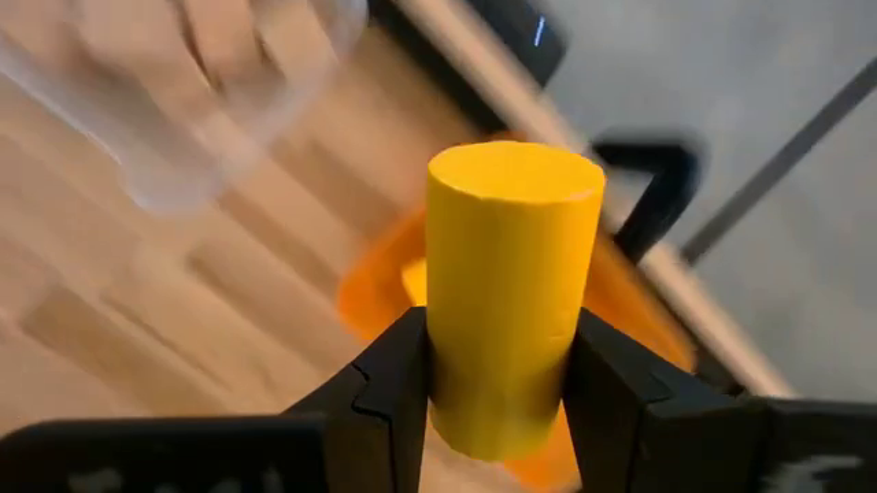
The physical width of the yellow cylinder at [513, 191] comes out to 2.7 cm.
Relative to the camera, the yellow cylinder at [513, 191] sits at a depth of 6.7 cm.
